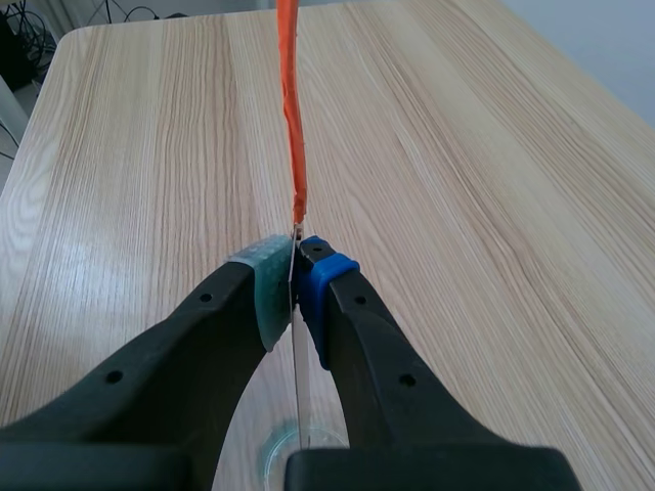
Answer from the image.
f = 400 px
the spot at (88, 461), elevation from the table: 189 mm
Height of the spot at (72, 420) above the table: 180 mm
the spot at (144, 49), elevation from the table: 0 mm
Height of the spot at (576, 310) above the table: 0 mm
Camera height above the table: 240 mm
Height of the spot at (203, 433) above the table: 152 mm
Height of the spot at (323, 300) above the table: 152 mm
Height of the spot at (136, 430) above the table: 174 mm
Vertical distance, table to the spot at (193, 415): 158 mm
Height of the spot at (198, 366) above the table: 163 mm
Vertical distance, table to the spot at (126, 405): 178 mm
